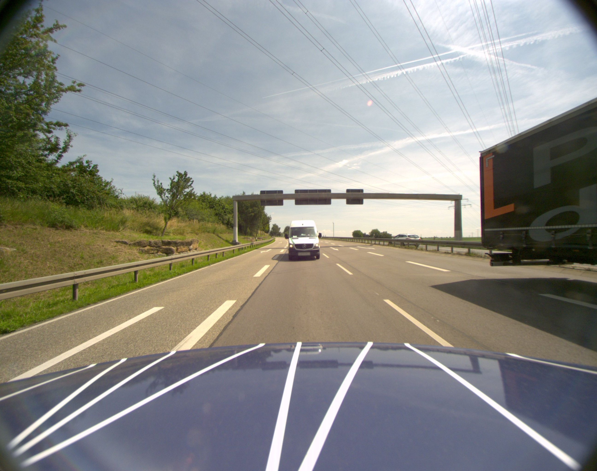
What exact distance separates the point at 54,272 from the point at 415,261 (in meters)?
15.3

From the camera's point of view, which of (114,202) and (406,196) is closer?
(114,202)

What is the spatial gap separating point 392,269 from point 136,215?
19.6 m

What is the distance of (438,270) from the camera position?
8.93 meters

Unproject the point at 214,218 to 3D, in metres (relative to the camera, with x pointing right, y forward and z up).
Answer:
(-11.86, 29.07, 2.63)

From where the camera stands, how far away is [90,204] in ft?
40.2

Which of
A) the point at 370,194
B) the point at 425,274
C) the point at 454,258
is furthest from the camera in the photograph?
the point at 370,194

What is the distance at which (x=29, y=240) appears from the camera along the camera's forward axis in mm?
7776

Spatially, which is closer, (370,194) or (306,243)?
(306,243)

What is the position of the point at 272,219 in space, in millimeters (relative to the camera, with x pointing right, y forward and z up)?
(-6557, 51370, 4602)

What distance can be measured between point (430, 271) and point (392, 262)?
2.95 meters

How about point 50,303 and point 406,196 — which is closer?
point 50,303

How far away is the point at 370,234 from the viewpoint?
2778cm

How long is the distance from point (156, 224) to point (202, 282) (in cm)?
1219

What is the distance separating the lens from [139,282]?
833 centimetres

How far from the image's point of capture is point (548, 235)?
4792 mm

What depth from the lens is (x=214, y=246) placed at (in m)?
20.8

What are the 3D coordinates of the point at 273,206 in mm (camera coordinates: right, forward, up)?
(-3381, 27637, 4130)

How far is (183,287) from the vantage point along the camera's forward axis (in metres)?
7.14

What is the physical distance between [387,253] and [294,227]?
7.95 m

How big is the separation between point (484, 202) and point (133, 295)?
11066 mm

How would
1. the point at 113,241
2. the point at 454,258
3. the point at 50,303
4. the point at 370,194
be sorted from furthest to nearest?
the point at 370,194 → the point at 454,258 → the point at 113,241 → the point at 50,303

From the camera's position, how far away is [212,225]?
2661cm
